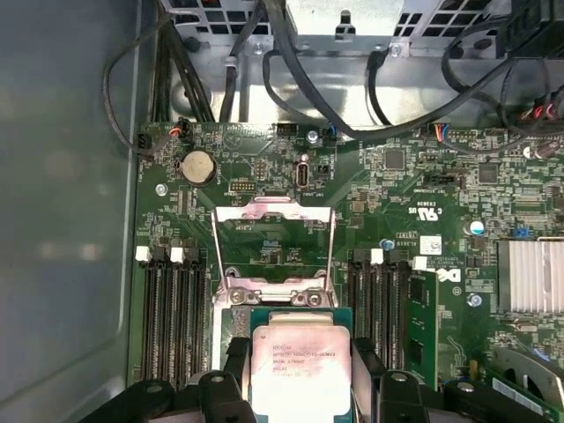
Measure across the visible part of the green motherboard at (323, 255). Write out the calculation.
True size ≈ 21.6 cm
Endpoints: (139, 255), (500, 256)
Size in the image = √((500 − 139)² + (256 − 255)²) = 361 px
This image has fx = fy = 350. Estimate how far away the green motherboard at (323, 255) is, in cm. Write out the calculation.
Distance = focal length × true size / size in the image = 350 × 21.6 / 361 = 20.9 cm
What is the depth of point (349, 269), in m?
0.213
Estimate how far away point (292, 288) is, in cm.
20.7
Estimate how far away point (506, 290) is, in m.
0.202
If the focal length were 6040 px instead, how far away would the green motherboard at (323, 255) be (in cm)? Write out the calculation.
Distance = focal length × true size / size in the image = 6040 × 21.6 / 361 = 361.4 cm
